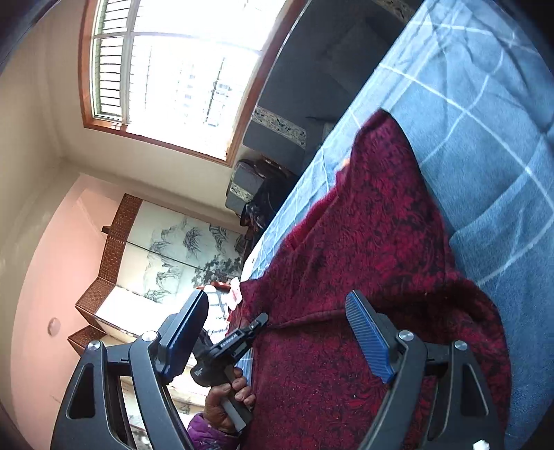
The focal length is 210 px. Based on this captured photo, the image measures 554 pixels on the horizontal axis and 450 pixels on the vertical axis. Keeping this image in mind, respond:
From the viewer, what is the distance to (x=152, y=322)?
1.624 m

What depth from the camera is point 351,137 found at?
32.6 cm

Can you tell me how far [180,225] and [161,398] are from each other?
2236mm

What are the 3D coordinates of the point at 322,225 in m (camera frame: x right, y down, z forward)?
(0.058, -0.012, 0.263)

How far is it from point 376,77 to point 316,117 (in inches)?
33.97

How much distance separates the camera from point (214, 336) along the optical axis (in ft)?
4.923

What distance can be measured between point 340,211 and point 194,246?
2.049 m

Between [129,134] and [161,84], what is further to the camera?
[129,134]

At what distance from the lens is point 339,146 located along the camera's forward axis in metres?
0.360

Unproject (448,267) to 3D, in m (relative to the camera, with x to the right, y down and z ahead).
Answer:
(0.099, 0.019, 0.092)

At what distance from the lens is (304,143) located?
48.13 inches

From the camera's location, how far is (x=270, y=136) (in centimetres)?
126.6

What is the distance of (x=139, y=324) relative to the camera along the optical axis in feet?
4.966

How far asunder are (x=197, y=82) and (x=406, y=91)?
1663 mm

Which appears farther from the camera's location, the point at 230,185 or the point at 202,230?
the point at 202,230

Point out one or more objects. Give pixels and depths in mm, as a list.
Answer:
- painted folding screen (180, 256): 1993 mm
- garment (374, 242): 160 mm

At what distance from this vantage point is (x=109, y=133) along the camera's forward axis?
1422 mm

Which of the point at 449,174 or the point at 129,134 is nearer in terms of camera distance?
the point at 449,174
